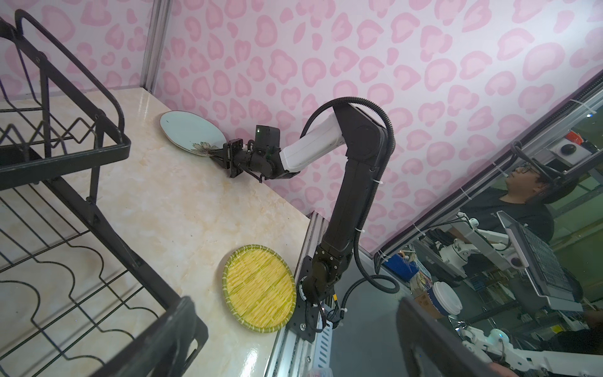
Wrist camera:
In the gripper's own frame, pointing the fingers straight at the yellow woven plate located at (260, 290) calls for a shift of 0.07 m left and 0.31 m down.
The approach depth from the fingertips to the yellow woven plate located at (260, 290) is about 0.26 m.
